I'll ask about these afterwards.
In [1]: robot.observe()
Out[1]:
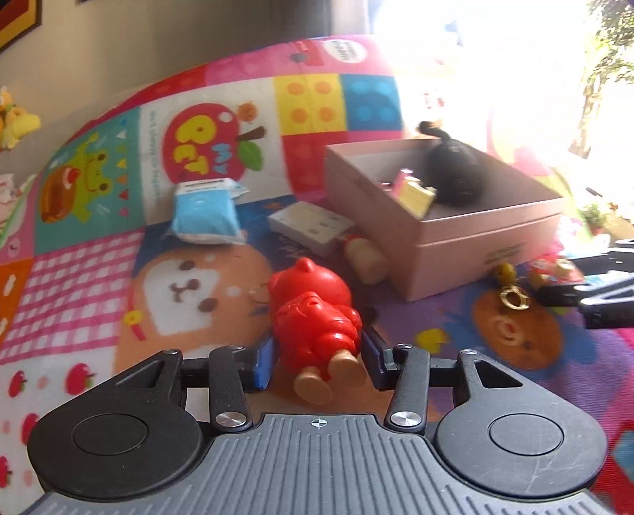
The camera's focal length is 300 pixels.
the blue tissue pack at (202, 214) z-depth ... 10.7 inches.
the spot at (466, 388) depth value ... 2.9 inches.
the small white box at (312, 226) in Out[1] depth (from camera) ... 10.9 inches.
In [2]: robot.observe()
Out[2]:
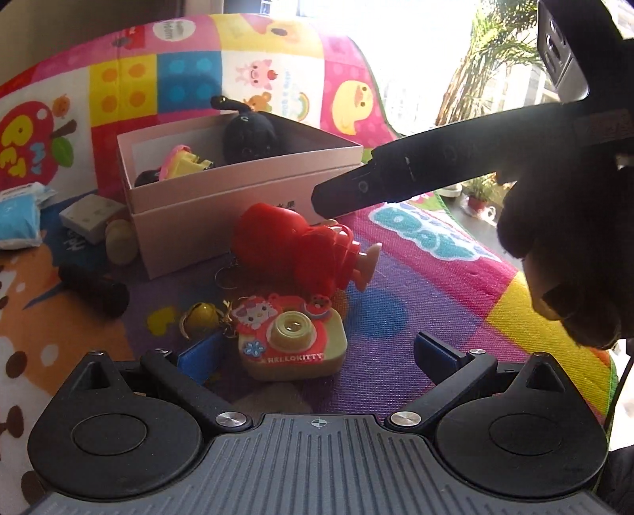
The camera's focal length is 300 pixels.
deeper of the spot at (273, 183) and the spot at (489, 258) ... The spot at (489, 258).
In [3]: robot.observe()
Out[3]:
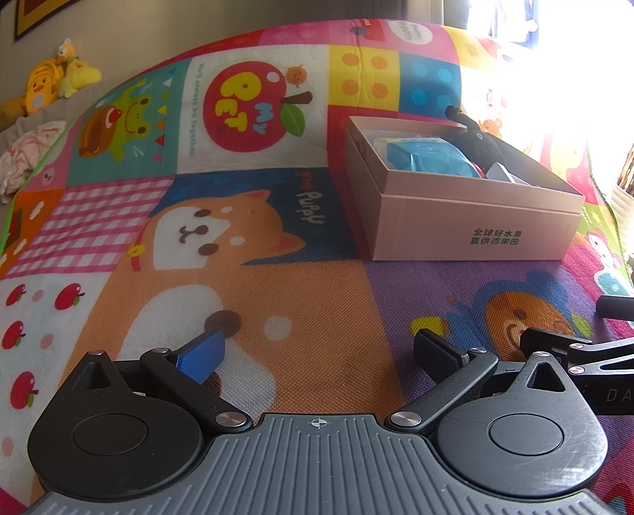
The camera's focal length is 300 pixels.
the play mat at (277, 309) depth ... 6.8 inches.
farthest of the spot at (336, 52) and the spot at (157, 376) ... The spot at (336, 52).
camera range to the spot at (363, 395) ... 5.1 inches.
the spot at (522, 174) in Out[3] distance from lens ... 10.2 inches.
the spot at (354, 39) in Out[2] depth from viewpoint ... 20.3 inches.
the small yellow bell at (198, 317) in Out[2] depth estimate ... 5.8 inches.
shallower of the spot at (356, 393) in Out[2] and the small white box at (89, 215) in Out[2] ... The spot at (356, 393) in Out[2].
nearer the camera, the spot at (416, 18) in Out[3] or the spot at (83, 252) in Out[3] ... The spot at (83, 252) in Out[3].
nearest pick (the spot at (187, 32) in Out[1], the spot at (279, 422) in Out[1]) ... The spot at (279, 422) in Out[1].
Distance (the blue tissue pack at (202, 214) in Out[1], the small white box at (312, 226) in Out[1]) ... 4.3 inches.
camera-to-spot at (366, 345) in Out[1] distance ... 4.8 inches.
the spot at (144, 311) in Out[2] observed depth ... 6.4 inches.
